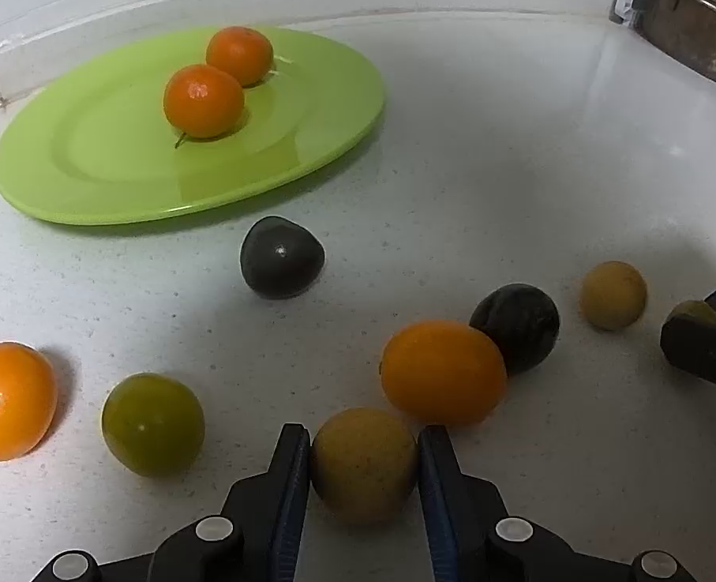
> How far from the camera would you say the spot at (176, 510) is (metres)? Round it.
0.12
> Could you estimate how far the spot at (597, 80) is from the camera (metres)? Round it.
0.35
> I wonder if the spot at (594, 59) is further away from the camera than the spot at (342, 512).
Yes.
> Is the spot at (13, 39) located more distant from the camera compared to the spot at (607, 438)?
Yes.
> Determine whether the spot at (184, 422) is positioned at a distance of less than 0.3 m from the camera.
Yes.
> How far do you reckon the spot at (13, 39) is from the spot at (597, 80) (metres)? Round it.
0.47
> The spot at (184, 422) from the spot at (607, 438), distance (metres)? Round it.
0.13
